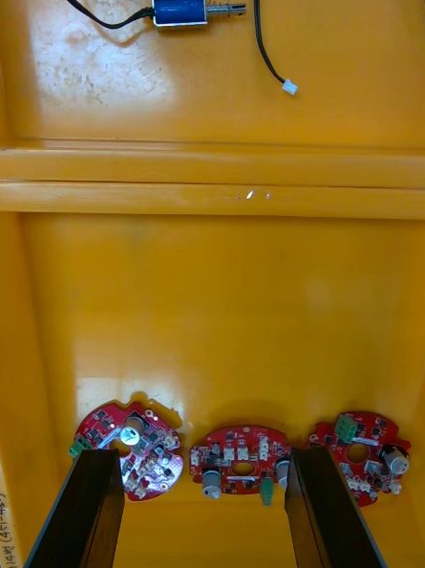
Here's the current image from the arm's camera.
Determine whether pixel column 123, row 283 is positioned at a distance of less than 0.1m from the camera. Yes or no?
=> No.
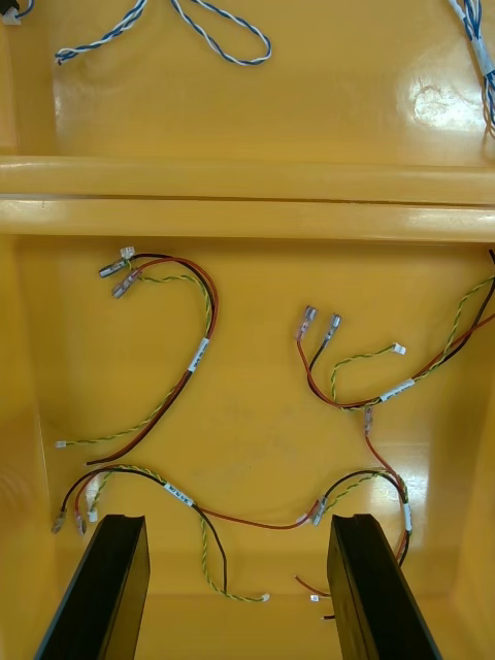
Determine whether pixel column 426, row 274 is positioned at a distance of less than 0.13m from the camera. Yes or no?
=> No.
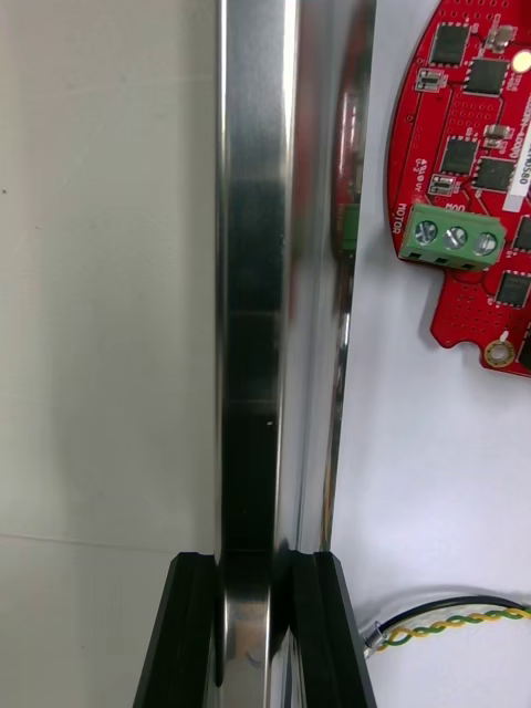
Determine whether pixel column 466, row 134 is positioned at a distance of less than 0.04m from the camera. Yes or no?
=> No.
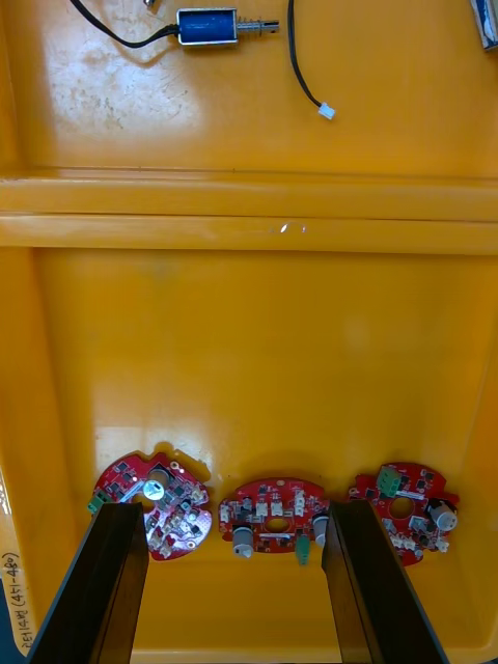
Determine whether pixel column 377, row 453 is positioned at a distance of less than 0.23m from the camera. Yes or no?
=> No.
